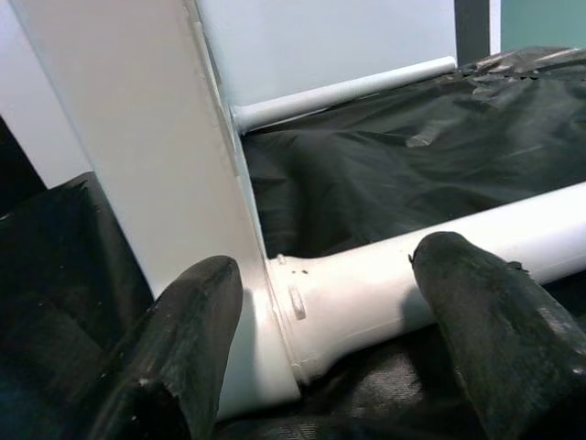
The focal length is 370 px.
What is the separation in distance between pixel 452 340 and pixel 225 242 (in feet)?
0.241

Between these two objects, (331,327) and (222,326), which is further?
(331,327)

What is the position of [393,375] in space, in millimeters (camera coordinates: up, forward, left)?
(-59, 140, -37)

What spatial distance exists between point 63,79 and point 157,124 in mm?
26

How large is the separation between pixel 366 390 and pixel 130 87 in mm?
129

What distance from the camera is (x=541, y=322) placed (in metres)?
0.062

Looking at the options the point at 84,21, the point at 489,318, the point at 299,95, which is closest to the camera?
the point at 489,318

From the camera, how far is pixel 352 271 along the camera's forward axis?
13.5cm

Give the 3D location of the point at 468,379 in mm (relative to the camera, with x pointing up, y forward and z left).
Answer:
(-34, 79, -37)

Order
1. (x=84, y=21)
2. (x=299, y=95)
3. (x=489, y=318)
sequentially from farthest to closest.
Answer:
(x=299, y=95) > (x=84, y=21) > (x=489, y=318)

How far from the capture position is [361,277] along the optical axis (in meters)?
0.133

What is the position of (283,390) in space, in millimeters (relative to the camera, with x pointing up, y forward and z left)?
(-57, 124, 4)

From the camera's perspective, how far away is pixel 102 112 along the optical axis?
106 mm

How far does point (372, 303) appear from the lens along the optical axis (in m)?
0.130

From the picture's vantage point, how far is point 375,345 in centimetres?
14.8

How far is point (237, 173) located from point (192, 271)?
39mm

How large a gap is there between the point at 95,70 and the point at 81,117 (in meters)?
0.014

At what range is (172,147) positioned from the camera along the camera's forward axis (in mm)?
112

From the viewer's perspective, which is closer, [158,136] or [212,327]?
[212,327]

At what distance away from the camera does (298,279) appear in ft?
0.430

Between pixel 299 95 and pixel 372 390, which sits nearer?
pixel 372 390

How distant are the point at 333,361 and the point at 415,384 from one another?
0.104ft

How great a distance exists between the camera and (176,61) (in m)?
0.103
